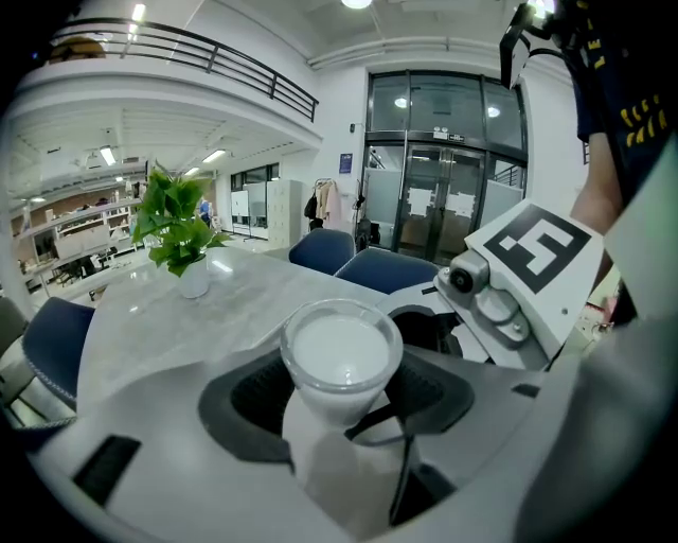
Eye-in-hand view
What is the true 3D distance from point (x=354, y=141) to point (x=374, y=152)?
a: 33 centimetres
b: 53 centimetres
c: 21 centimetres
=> b
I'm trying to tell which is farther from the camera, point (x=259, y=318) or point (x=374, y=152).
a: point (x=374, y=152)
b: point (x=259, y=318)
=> a
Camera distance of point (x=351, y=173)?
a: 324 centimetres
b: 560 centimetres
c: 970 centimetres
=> a
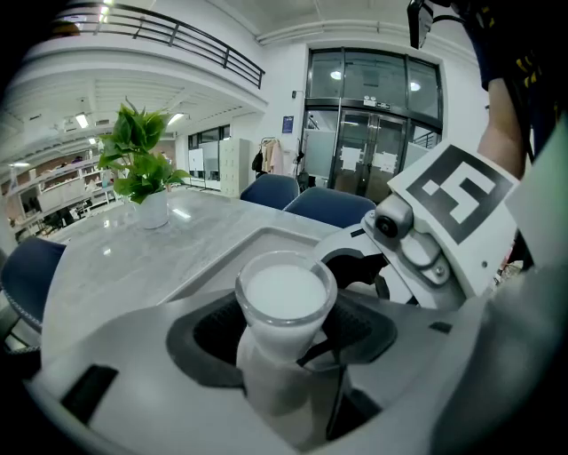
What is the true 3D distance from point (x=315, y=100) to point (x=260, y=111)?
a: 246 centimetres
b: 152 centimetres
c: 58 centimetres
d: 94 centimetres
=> b
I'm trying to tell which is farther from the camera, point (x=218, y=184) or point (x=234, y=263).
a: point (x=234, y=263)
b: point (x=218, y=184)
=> b
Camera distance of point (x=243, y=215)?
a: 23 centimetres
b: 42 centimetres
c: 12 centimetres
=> b
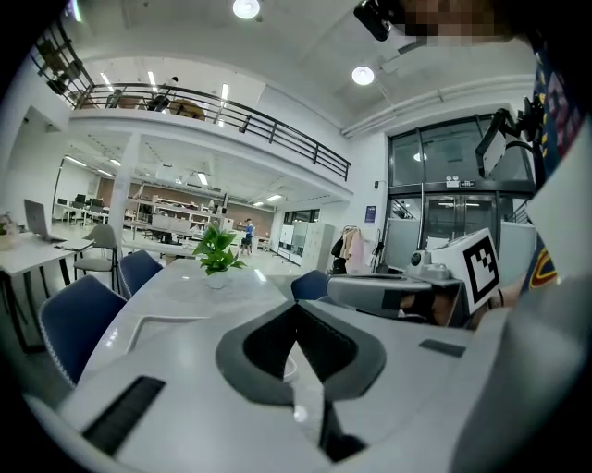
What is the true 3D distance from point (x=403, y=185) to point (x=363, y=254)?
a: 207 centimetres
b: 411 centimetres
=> a
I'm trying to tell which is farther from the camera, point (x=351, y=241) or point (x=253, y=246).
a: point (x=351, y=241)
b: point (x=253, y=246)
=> b
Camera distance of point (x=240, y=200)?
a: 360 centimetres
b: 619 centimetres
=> b
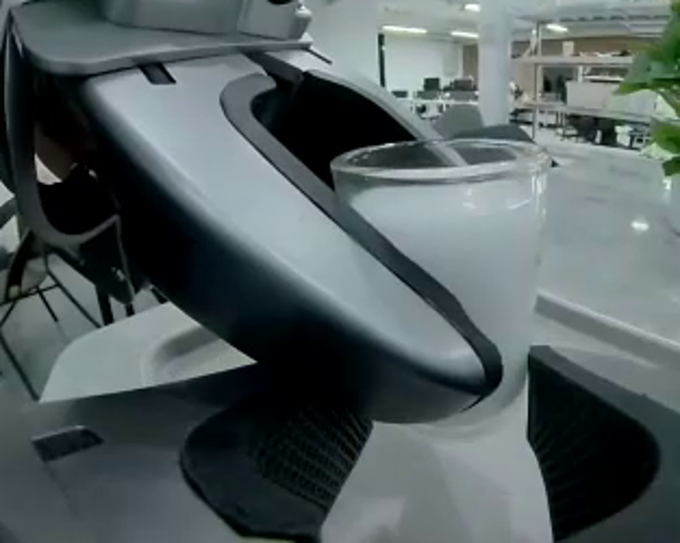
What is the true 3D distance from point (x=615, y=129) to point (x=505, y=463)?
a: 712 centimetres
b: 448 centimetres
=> b
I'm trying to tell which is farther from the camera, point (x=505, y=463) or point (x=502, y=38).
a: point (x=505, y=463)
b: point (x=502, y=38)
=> b
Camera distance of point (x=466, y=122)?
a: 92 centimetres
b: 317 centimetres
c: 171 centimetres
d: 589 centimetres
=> c
